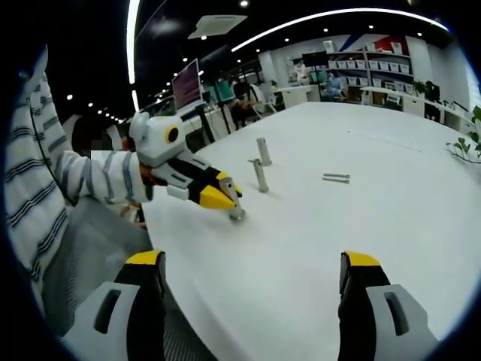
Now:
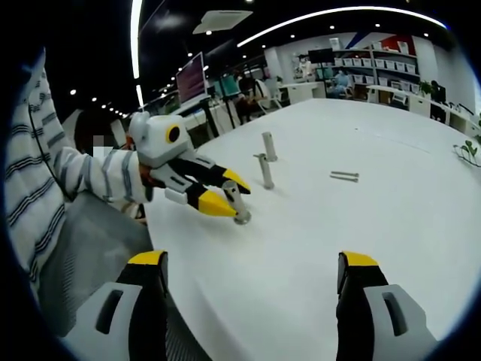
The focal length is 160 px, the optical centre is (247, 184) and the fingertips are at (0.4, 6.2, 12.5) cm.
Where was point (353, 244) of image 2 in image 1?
[350, 245]
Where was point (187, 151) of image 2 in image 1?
[184, 152]
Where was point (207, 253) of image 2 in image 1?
[205, 253]
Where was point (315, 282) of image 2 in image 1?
[311, 281]
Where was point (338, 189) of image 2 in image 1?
[331, 191]
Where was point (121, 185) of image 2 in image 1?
[122, 186]
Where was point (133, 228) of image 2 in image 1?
[133, 232]
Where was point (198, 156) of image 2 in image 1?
[194, 157]
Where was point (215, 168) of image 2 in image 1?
[209, 169]
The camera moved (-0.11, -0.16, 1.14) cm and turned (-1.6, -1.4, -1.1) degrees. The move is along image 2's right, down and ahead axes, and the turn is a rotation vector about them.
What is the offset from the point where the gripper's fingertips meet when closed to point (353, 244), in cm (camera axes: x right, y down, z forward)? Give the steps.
Match in image 1: (350, 245)
Lens distortion: too large to triangulate
Estimated depth: about 14.9 cm
Right of the camera: about 12.5 cm
Down from the camera: about 7.1 cm
From the fingertips = (right, down, depth) - fingertips = (12.5, 7.1, 14.9) - (0.4, 6.2, 12.5) = (12.1, 0.9, 2.4) cm
Between the fingers? no
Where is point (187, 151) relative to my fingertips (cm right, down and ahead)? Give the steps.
Match in image 1: (184, 152)
Lens distortion: small
Without the rotation = (184, 152) rotated by (1.6, 1.4, 1.1) degrees = (189, 146)
Parallax in y = 146 - 151 = -5 px, too small to triangulate
Estimated depth: about 24.8 cm
Right of the camera: about -10.0 cm
Down from the camera: about -5.4 cm
From the fingertips = (right, down, depth) - fingertips = (-10.0, -5.4, 24.8) - (0.4, 6.2, 12.5) = (-10.4, -11.6, 12.3) cm
Between the fingers? no
